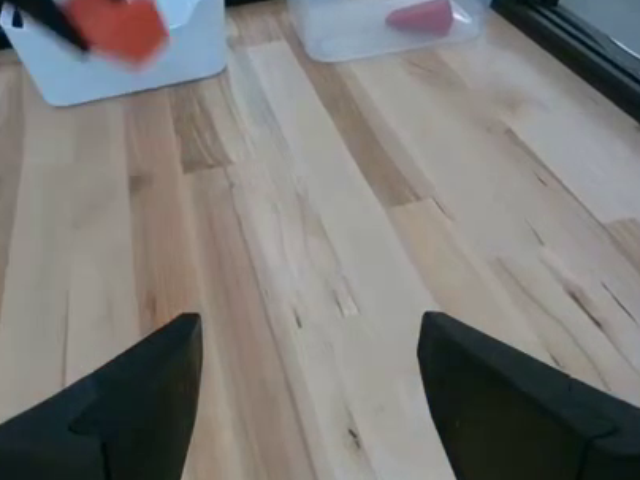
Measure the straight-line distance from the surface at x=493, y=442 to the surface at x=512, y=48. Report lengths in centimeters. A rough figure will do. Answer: It's about 52 cm.
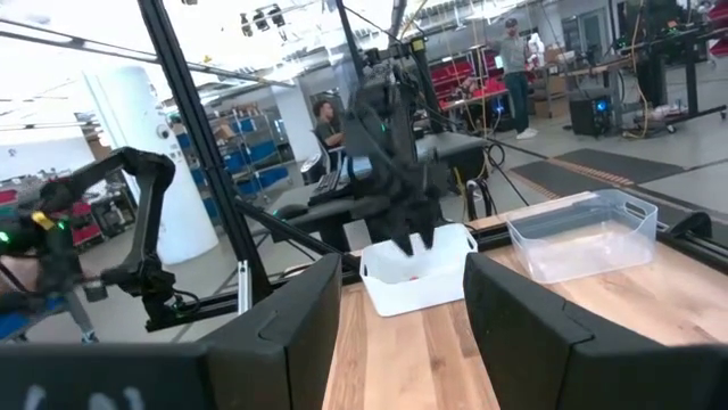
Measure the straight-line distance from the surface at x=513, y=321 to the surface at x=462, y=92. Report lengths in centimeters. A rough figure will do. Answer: It's about 526 cm.
